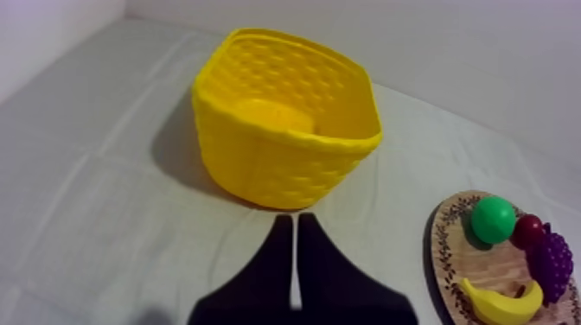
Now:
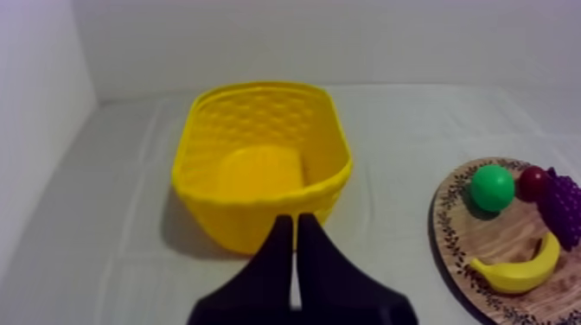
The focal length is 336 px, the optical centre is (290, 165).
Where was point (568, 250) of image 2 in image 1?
[545, 305]
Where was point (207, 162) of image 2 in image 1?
[223, 96]
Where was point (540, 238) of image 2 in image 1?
[523, 285]
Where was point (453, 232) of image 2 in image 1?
[447, 247]
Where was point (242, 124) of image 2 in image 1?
[270, 73]
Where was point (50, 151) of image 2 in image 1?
[62, 38]
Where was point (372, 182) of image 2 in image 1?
[378, 176]
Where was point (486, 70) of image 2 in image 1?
[505, 119]
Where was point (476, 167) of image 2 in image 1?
[479, 197]
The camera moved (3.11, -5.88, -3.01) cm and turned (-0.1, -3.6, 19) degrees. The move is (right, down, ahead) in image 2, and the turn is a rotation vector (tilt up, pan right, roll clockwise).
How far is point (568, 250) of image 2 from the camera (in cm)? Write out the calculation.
Match in image 1: (545, 305)
Lens distortion: too large to triangulate
Estimated depth ≈ 35.9 cm
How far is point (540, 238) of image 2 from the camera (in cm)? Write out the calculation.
Match in image 1: (523, 285)
Lens distortion: too large to triangulate
Estimated depth ≈ 38.3 cm
